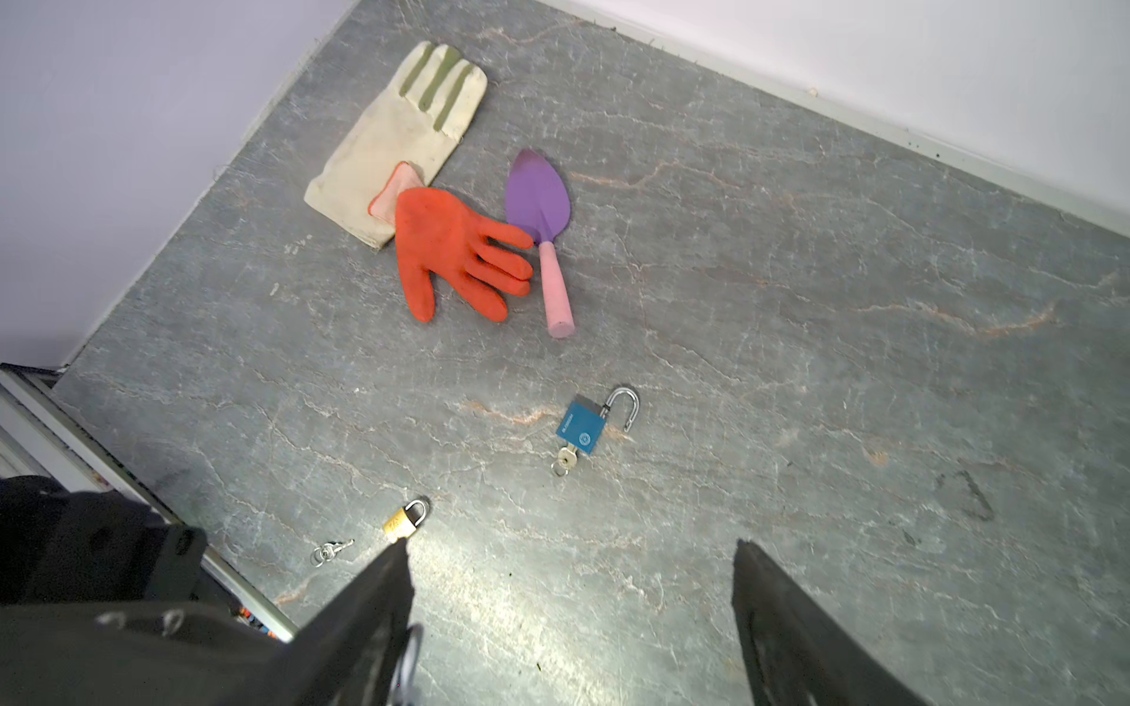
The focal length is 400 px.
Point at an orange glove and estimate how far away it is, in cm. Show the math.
Location: (445, 246)
Edge pixels: (397, 255), (518, 255)
Size in the image = 518 - 397 = 121 px
True size ≈ 13.4 cm
Distance = focal length * true size / size in the image = 400 * 13.4 / 121 = 44.3 cm
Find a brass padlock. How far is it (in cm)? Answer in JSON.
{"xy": [402, 525], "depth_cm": 37.5}
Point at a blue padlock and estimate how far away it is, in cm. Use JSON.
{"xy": [582, 425], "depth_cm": 37.6}
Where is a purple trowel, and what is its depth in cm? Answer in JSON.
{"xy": [539, 209], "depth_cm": 44.2}
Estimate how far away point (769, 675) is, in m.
0.077
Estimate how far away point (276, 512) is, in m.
0.398
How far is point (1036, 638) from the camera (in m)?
0.318
